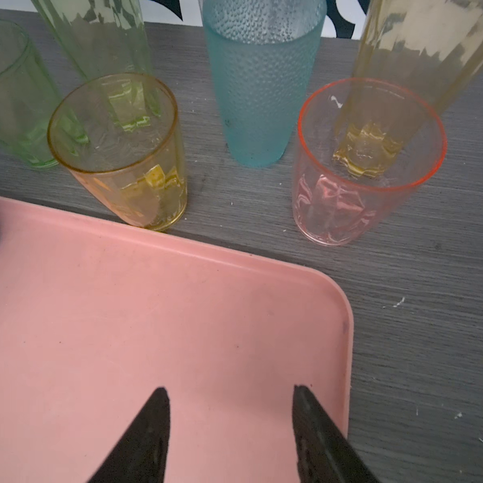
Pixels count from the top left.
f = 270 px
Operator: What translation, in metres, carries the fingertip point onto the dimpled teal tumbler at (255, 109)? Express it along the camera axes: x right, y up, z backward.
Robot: (0.017, 0.144, -0.105)
